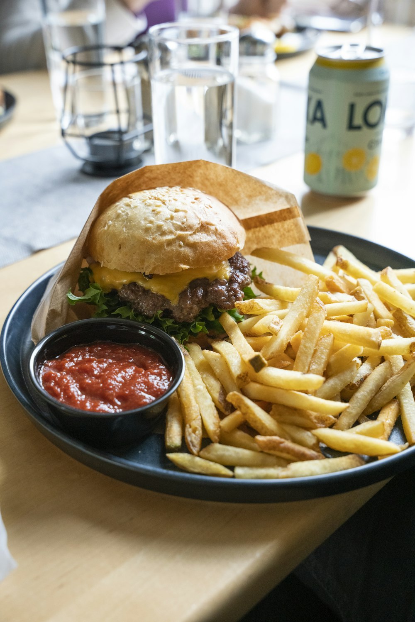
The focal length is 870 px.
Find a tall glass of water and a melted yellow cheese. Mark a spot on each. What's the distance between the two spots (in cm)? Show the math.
Tall glass of water: pixel (194, 92), depth ≈ 70.4 cm
Melted yellow cheese: pixel (158, 280), depth ≈ 55.0 cm
Gap across the image ≈ 15.9 cm
Depth gap = 70.4 - 55.0 = 15.4 cm
Distance = √(gap across the image² + depth gap²) = √(15.9² + 15.4²) = 22.1 cm
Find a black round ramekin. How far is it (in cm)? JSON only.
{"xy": [107, 421], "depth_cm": 45.0}
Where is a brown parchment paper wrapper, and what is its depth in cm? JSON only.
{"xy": [211, 179], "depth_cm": 60.5}
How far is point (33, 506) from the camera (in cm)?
44.5
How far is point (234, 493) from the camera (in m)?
0.43
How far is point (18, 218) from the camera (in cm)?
72.0
